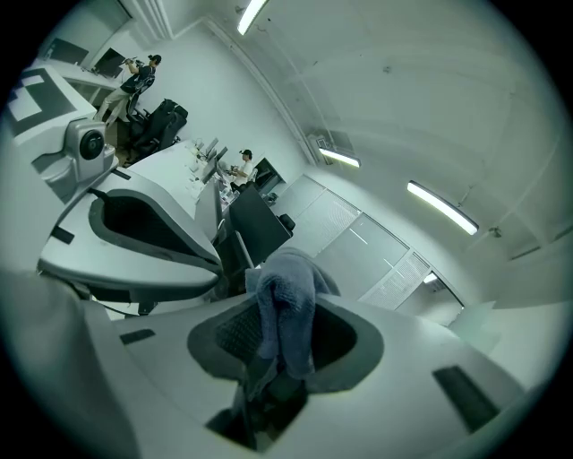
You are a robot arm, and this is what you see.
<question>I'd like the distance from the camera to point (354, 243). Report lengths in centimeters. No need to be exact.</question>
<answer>Along the camera's viewing axis, point (354, 243) is 244 cm out.</answer>
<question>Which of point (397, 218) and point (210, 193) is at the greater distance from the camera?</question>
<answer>Of point (397, 218) and point (210, 193), the more distant from the viewpoint is point (397, 218).</answer>
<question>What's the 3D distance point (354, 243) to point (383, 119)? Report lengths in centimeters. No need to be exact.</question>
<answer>The actual distance between point (354, 243) and point (383, 119) is close to 237 cm.</answer>
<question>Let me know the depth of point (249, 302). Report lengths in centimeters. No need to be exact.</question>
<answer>Point (249, 302) is at a depth of 8 cm.</answer>
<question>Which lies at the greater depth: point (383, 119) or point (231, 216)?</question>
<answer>Between point (231, 216) and point (383, 119), the one that lies farther from the camera is point (383, 119).</answer>
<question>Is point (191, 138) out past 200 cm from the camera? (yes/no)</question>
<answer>yes</answer>
